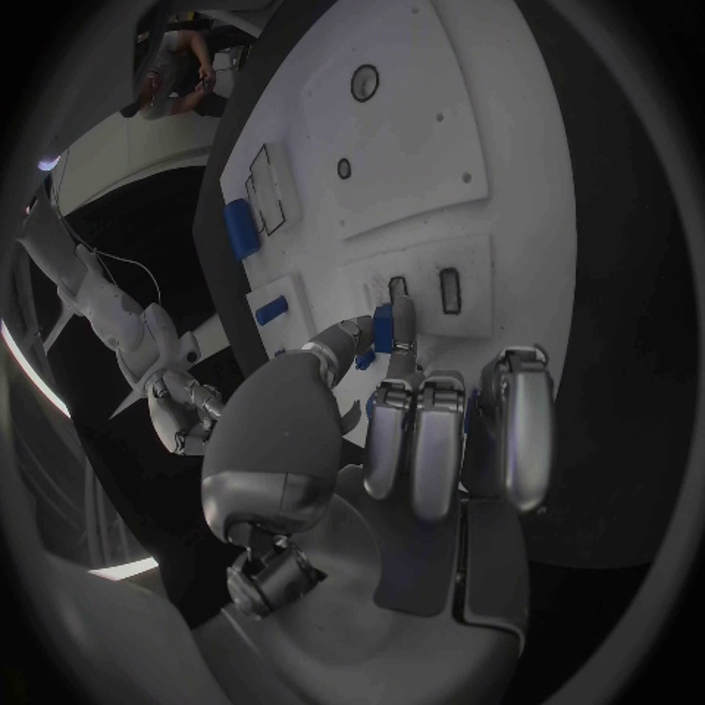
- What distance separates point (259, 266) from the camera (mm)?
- about 260 mm
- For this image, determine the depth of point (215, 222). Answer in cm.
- about 32.1 cm
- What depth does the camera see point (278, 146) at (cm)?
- about 14.3 cm
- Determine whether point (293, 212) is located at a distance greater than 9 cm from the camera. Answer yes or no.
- yes
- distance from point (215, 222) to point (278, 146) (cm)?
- about 28.8 cm
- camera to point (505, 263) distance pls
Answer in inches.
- about 3.6 in
